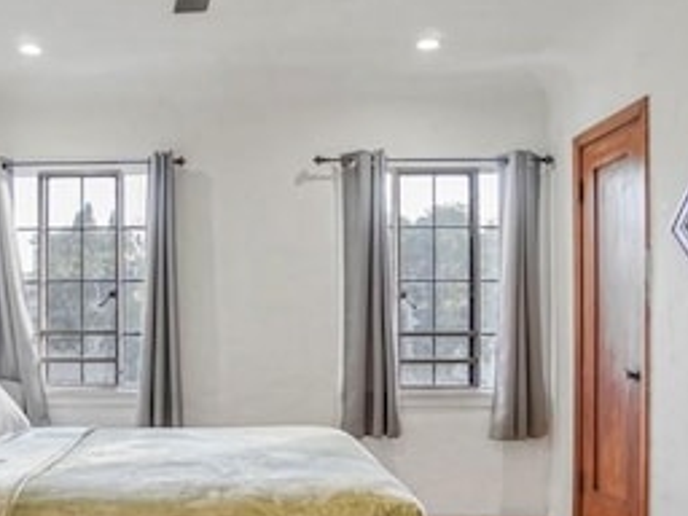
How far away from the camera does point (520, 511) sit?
4.78 m

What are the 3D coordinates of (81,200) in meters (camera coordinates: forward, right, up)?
(4.89, -1.65, 0.35)

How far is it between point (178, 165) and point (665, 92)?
2556 mm

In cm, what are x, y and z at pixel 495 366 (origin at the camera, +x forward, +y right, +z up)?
(479, 87, -65)

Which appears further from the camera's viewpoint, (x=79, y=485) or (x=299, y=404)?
(x=299, y=404)

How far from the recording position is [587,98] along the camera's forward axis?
4.50 m

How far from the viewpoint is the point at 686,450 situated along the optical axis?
3.35 meters

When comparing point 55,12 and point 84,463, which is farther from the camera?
point 55,12

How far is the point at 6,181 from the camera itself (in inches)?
181

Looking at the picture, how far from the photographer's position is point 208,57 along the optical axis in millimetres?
4425

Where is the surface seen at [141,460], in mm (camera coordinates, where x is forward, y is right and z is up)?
(2638, -703, -702)

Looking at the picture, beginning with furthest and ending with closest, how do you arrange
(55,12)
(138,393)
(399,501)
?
(138,393)
(55,12)
(399,501)

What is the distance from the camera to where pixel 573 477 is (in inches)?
175

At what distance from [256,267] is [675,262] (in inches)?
89.1

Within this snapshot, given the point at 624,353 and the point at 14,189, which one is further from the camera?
the point at 14,189

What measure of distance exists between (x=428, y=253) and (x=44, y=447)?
2.77 m

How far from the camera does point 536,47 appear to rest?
14.7 feet

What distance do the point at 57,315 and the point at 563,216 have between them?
10.1ft

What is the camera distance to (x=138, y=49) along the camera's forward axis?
4.22 m

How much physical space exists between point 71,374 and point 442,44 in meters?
2.87

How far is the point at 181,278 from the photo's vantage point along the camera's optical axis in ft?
15.5

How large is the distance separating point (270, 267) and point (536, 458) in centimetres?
195

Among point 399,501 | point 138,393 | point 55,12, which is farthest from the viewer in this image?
point 138,393
